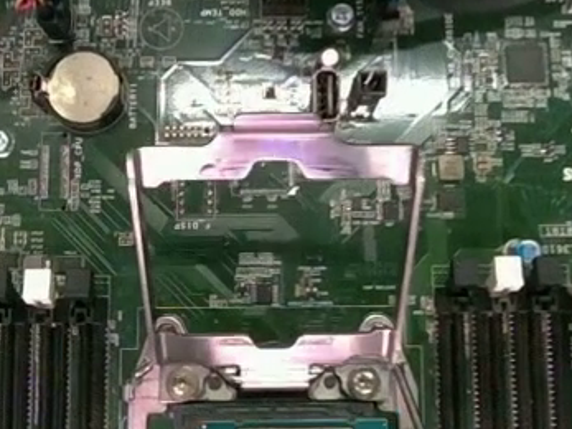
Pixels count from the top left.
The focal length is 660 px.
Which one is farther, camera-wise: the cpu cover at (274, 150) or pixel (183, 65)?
pixel (183, 65)
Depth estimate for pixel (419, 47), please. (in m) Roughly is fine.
0.19 m
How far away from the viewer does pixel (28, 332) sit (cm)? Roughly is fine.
17 cm
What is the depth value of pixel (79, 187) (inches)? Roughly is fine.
7 in
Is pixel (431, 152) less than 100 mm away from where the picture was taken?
no
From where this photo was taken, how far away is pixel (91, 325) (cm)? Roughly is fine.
17 cm
